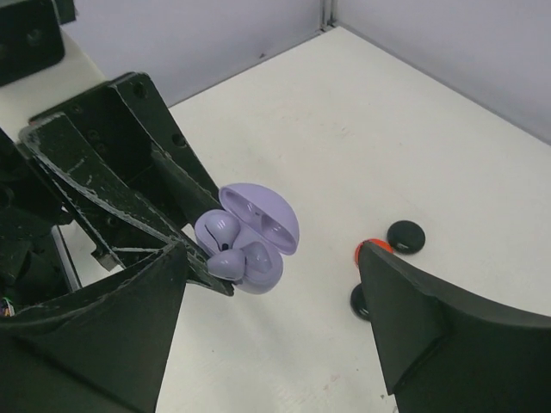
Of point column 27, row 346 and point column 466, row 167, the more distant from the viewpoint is point column 466, row 167.
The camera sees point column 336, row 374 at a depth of 0.372m.
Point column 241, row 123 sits 0.612m from the camera.
